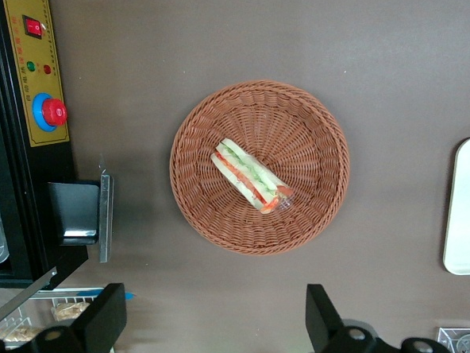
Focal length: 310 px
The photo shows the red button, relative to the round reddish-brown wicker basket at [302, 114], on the left.
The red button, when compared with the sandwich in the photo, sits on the left.
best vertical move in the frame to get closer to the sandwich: up
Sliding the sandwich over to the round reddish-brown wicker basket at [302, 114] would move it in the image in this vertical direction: up.
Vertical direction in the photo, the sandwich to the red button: up.
